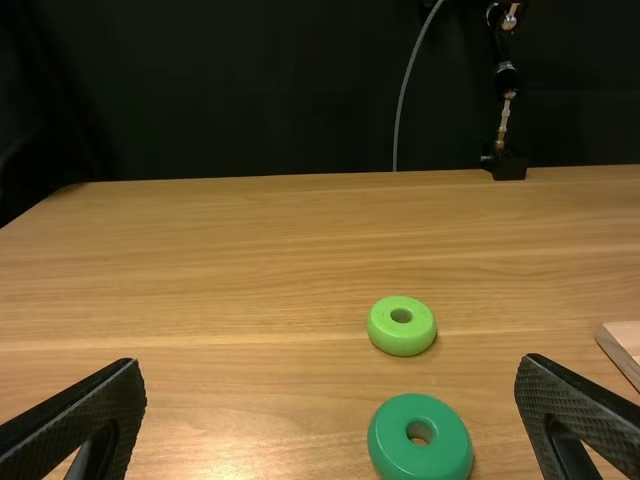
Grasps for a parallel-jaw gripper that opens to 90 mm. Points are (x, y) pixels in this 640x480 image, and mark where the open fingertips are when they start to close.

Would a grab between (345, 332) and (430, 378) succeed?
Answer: No

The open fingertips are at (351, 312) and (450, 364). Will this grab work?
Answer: Yes

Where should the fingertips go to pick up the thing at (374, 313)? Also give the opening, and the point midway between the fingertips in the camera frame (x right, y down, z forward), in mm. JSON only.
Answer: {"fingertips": [[354, 326], [449, 338]], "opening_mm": 73, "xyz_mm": [60, 73, 305]}

